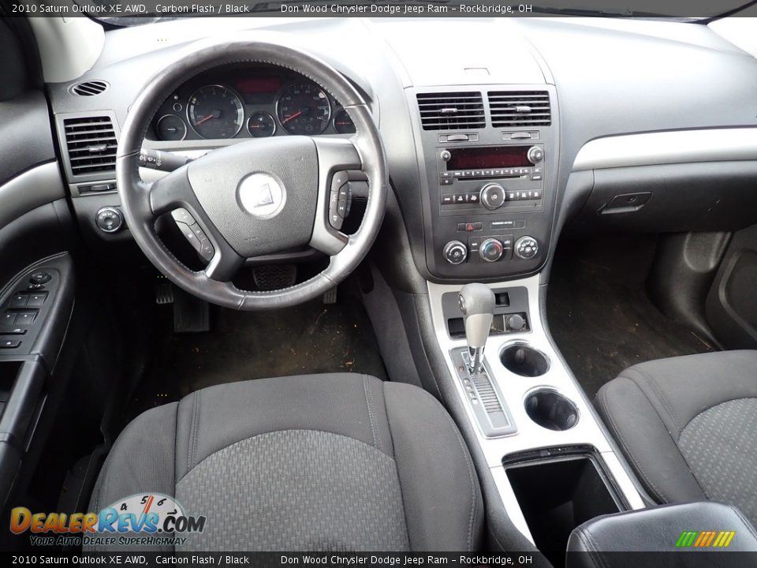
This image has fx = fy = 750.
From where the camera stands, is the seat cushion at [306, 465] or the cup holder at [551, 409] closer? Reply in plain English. Between the seat cushion at [306, 465] and the cup holder at [551, 409], the one more in the foreground is the seat cushion.
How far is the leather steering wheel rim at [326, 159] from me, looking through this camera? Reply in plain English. Relative to the camera, the leather steering wheel rim at [326, 159] sits at a depth of 105.8 centimeters.
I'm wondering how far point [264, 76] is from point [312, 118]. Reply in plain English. The 3D distance between point [312, 118] and point [264, 76] comes to 10.4 centimeters.
